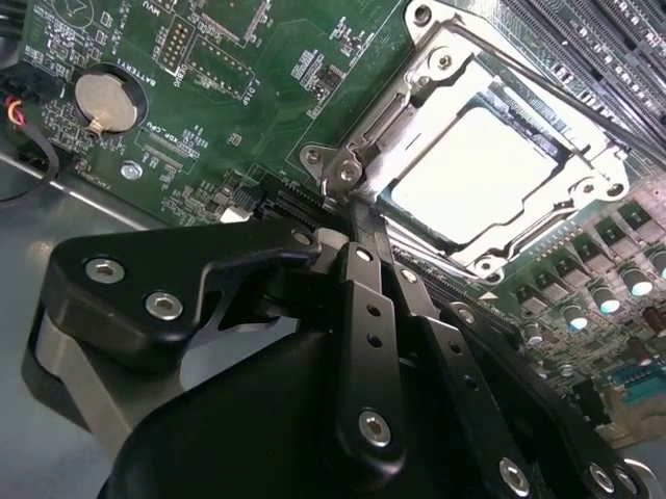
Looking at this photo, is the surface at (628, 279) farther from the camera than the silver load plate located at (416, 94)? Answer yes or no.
yes
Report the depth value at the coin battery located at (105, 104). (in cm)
approximately 13.6 cm
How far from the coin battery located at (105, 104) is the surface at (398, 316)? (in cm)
approximately 11.7 cm
